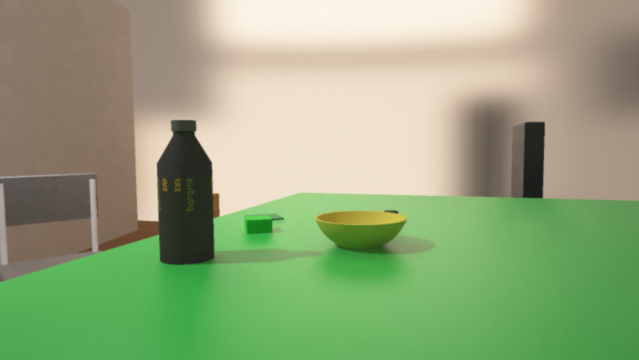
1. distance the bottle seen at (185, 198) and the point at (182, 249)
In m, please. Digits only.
0.060
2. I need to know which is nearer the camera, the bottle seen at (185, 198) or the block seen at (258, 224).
bottle
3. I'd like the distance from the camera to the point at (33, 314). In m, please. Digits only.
0.399
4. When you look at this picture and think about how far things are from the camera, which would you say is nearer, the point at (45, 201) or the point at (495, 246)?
point at (495, 246)
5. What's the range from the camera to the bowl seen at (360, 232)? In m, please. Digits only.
0.603
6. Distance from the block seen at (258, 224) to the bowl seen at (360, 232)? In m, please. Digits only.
0.212
